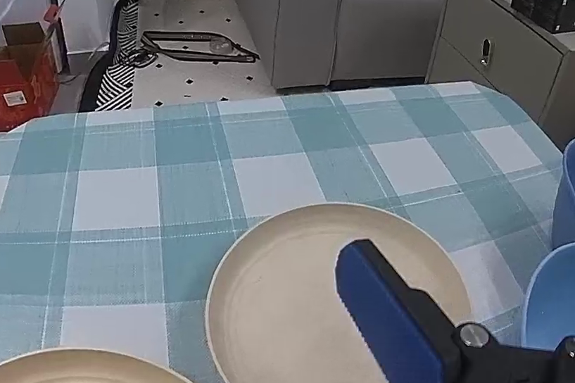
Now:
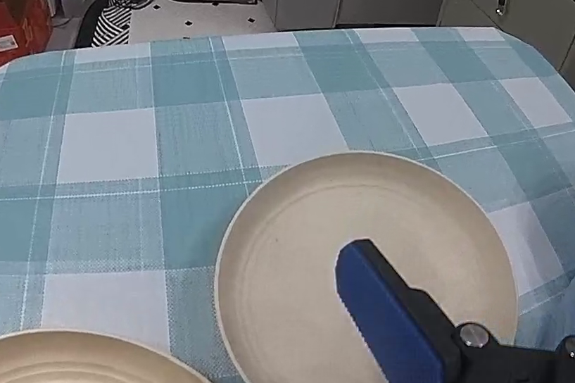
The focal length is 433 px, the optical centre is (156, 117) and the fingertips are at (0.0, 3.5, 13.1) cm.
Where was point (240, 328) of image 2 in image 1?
[227, 349]
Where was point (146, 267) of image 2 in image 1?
[148, 301]
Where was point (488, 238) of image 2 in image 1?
[450, 275]
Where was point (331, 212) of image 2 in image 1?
[308, 255]
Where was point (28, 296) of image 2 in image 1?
[48, 324]
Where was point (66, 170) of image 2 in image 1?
[80, 219]
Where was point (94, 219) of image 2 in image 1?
[105, 260]
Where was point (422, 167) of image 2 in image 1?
[391, 215]
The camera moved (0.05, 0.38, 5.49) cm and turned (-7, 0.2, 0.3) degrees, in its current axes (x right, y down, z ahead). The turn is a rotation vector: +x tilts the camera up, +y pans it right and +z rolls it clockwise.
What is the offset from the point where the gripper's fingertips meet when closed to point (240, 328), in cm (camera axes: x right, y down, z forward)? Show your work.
Same point in image 1: (227, 349)
Lens distortion: too large to triangulate
Estimated depth ≈ 21.7 cm
Right of the camera ≈ 4.6 cm
Down from the camera ≈ 11.7 cm
Offset = (right, down, depth) − fingertips = (4.6, 11.7, 21.7) − (0.0, 3.5, 13.1) = (4.6, 8.2, 8.6) cm
If I closed now, would that point be between the fingertips? no
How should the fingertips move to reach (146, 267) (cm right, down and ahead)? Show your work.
Same point in image 1: (148, 301)
Lens distortion: too large to triangulate
Estimated depth ≈ 26.2 cm
Right of the camera ≈ -0.7 cm
Down from the camera ≈ 9.5 cm
Offset = (right, down, depth) − fingertips = (-0.7, 9.5, 26.2) − (0.0, 3.5, 13.1) = (-0.7, 6.0, 13.1) cm
If I closed now, would that point be between the fingertips? no
